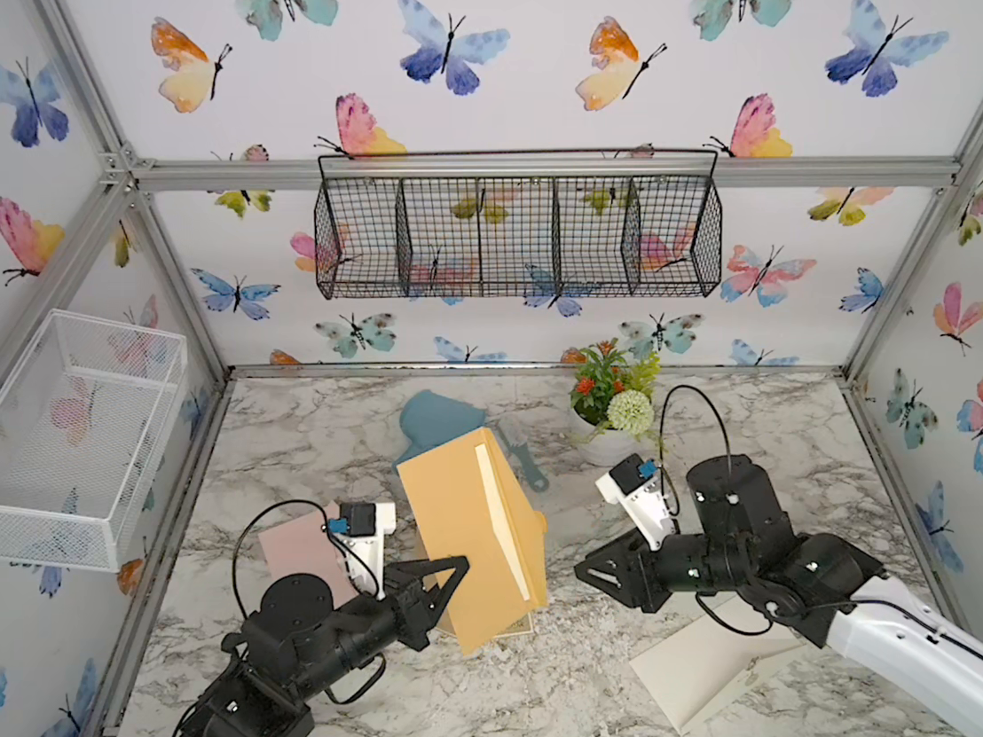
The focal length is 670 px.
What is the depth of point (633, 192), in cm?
95.5
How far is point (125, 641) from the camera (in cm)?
96.4
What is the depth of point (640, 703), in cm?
86.2
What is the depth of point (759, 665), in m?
0.84
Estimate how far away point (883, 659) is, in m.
0.50
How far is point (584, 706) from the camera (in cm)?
86.1
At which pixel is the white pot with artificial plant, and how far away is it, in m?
(612, 412), 0.966 m
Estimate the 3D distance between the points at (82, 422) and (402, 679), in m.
0.56
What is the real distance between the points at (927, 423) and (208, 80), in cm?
116.9
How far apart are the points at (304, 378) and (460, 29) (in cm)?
65.4
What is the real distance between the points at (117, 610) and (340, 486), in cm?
36.3
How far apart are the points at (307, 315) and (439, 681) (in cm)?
67.4
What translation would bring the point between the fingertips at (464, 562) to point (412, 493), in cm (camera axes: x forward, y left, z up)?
-4.1, 5.0, 7.7
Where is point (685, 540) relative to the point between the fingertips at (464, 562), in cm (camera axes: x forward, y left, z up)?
-5.4, -21.9, 3.2
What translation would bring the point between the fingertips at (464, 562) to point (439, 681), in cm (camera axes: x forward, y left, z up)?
17.4, 4.3, -18.9
